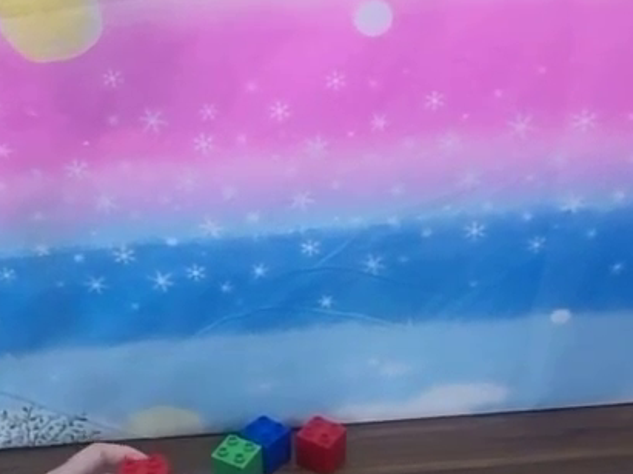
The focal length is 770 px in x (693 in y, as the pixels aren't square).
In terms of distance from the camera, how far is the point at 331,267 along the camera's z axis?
64.2 centimetres

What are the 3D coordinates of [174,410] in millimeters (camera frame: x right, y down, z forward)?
(-127, 174, 675)

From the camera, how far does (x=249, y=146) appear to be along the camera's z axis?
58.8 centimetres

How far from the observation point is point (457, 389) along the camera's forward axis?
2.360ft

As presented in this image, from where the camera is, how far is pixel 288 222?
0.62 metres

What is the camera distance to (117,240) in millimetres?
598

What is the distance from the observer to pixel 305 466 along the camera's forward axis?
0.66m

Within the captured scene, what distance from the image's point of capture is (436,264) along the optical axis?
0.66m

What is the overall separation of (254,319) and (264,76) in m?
0.22

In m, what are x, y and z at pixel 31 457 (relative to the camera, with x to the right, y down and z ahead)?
(-0.264, 0.229, 0.676)

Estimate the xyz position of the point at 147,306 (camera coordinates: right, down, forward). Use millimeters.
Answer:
(-140, 64, 626)

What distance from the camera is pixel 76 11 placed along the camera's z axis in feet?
1.67

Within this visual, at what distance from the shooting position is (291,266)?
0.64 meters

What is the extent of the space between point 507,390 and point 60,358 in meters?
0.40
